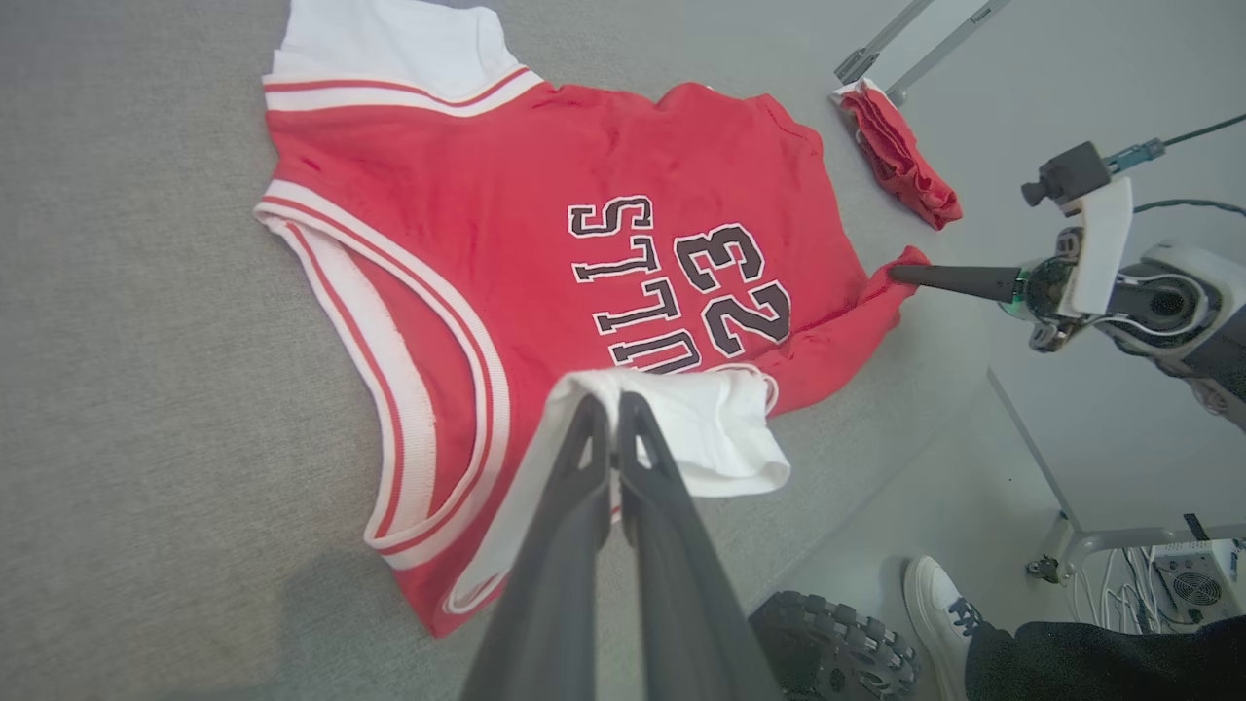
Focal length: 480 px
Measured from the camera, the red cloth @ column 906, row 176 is 49.2 cm away.
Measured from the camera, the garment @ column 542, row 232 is 25.7 cm away.
